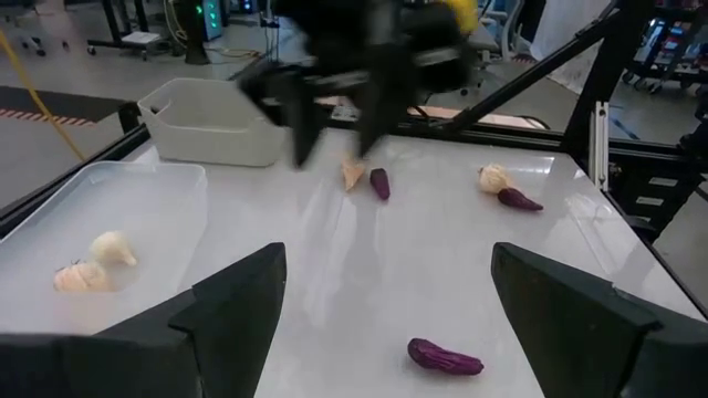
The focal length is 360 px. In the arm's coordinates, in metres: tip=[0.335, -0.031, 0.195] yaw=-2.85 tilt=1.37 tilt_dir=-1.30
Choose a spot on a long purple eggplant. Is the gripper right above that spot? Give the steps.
Long purple eggplant: at (431, 357)
Going straight down, the gripper lands: below the picture
Error right in the picture ≈ 0.064 m
Error up in the picture ≈ 0.091 m
Picture right, in the arm's axes = (cos(yaw), sin(yaw)) = (cos(-2.85), sin(-2.85)) = (-0.958, -0.287)
Picture up, in the arm's axes = (-sin(yaw), cos(yaw)) = (0.287, -0.958)
Move = error right * picture right + error up * picture up = 0.064 * (-0.958, -0.287) + 0.091 * (0.287, -0.958) = (-0.035, -0.106) m
Target = tip + move = (0.335, -0.031) + (-0.035, -0.106) = (0.300, -0.137) m
Distance to move = sqrt((-0.035)^2 + (-0.106)^2) = 0.112 m
Lined up (within 0.02 m)? 0.112 >= 0.02, so no
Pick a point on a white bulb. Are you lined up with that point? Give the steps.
White bulb: at (495, 180)
Going straight down, the gripper lands: below the picture
Error right in the picture ≈ 0.201 m
Error up in the picture ≈ 0.366 m
Picture right, in the arm's axes = (cos(yaw), sin(yaw)) = (cos(-2.85), sin(-2.85)) = (-0.958, -0.287)
Picture up, in the arm's axes = (-sin(yaw), cos(yaw)) = (0.287, -0.958)
Move = error right * picture right + error up * picture up = 0.201 * (-0.958, -0.287) + 0.366 * (0.287, -0.958) = (-0.088, -0.408) m
Target = tip + move = (0.335, -0.031) + (-0.088, -0.408) = (0.247, -0.439) m
Distance to move = sqrt((-0.088)^2 + (-0.408)^2) = 0.417 m
Lined up (within 0.02 m)? 0.417 >= 0.02, so no
